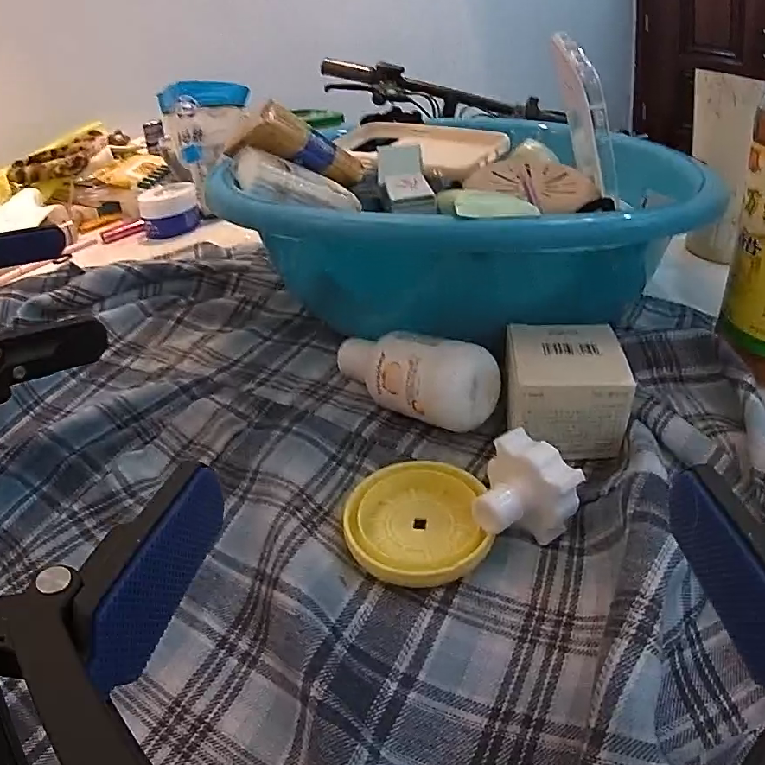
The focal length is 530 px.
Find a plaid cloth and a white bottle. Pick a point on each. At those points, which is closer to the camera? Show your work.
Plaid cloth: pixel (359, 670), depth ≈ 14.4 cm
White bottle: pixel (423, 380), depth ≈ 23.1 cm
Comparison: 14.4 < 23.1
Answer: plaid cloth
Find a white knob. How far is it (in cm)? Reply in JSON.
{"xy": [532, 484], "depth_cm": 18.1}
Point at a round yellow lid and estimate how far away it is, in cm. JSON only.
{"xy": [419, 536], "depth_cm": 19.1}
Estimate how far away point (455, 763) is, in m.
0.115
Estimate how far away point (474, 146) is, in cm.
39.0
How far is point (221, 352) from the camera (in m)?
0.312
